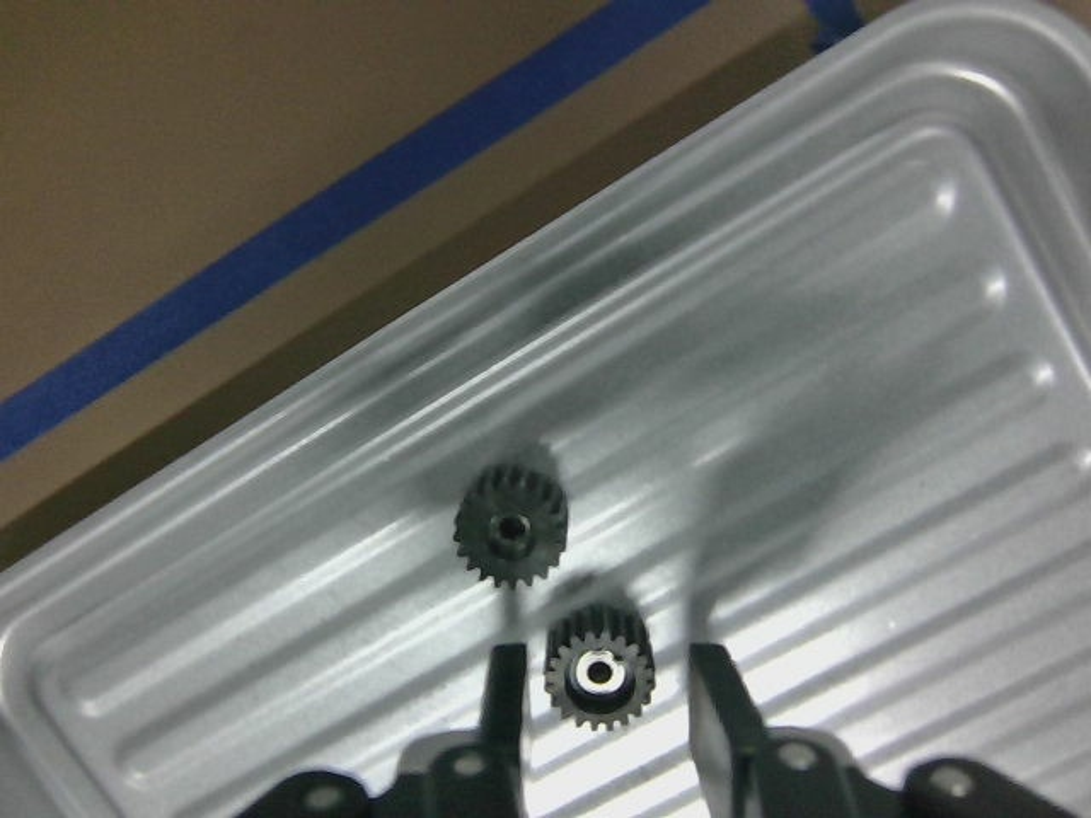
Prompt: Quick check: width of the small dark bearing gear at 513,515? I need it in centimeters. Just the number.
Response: 2.1

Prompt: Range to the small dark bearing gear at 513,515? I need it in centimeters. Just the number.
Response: 15.0

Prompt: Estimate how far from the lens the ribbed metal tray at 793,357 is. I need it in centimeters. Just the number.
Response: 15.0

